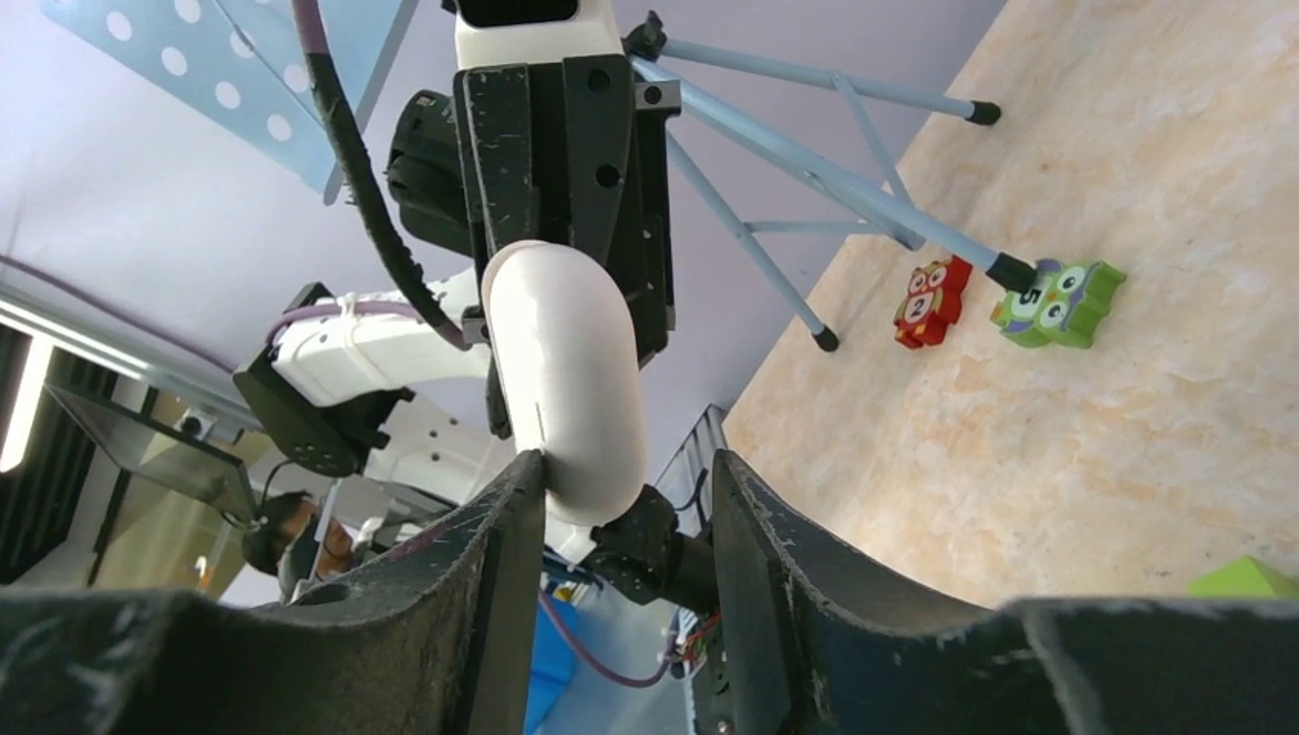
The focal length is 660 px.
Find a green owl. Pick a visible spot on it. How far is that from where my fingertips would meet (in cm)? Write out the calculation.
Where the fingertips would meet: pixel (632, 463), depth ~ 14.9 cm
Green owl: pixel (1048, 314), depth ~ 39.3 cm
Ahead = object depth - fingertip depth = 39.3 - 14.9 = 24.4 cm
Right of the fingertips ~ 24.2 cm
Down from the fingertips ~ -5.5 cm
Total distance = sqrt(ahead**2 + right**2 + down**2) = sqrt(24.4**2 + 24.2**2 + (-5.5)**2) = 34.8 cm
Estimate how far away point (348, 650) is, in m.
0.044
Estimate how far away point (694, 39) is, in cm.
70.8
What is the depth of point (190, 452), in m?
0.776
